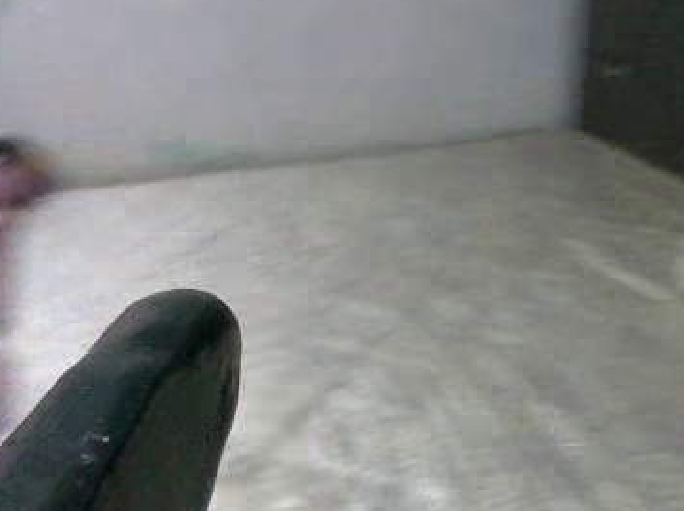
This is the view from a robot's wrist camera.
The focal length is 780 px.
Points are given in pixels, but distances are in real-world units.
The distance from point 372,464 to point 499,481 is 11.5 cm.
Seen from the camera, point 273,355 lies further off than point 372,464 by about 17.3 cm.
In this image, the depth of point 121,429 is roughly 7.1 cm.
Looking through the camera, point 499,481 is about 66.3 cm away.
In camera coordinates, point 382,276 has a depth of 103.1 cm.
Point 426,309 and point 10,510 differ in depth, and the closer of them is point 10,510.
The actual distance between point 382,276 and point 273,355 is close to 22.2 cm.
